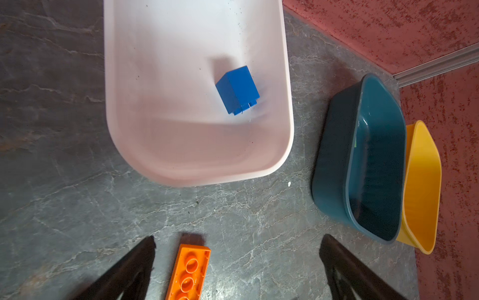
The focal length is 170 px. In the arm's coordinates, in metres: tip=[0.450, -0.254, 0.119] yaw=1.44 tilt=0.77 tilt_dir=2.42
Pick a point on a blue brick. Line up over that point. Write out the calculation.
Blue brick: at (235, 85)
Spot straight below the gripper: (190, 212)
Error right in the image: about 0.036 m
Error up in the image: about 0.130 m
Image right, in the arm's axes = (cos(yaw), sin(yaw)) = (cos(1.44), sin(1.44)) = (0.130, 0.991)
Image up, in the arm's axes = (-sin(yaw), cos(yaw)) = (-0.991, 0.130)
Move = error right * image right + error up * image up = 0.036 * (0.130, 0.991) + 0.130 * (-0.991, 0.130) = (-0.124, 0.053) m
Goal = tip + move = (0.450, -0.254) + (-0.124, 0.053) = (0.326, -0.201) m
Length of the move = sqrt((-0.124)^2 + 0.053^2) = 0.135 m
Lined up to begin with (within 0.02 m)? 0.135 >= 0.02, so no
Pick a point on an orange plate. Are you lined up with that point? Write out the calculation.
Orange plate: at (187, 280)
Spot straight below the gripper: (190, 212)
Error right in the image: about -0.003 m
Error up in the image: about -0.061 m
Image right, in the arm's axes = (cos(yaw), sin(yaw)) = (cos(1.44), sin(1.44)) = (0.130, 0.991)
Image up, in the arm's axes = (-sin(yaw), cos(yaw)) = (-0.991, 0.130)
Move = error right * image right + error up * image up = -0.003 * (0.130, 0.991) + (-0.061) * (-0.991, 0.130) = (0.060, -0.011) m
Goal = tip + move = (0.450, -0.254) + (0.060, -0.011) = (0.510, -0.265) m
Length of the move = sqrt(0.060^2 + (-0.011)^2) = 0.061 m
Lined up (within 0.02 m)? 0.061 >= 0.02, so no
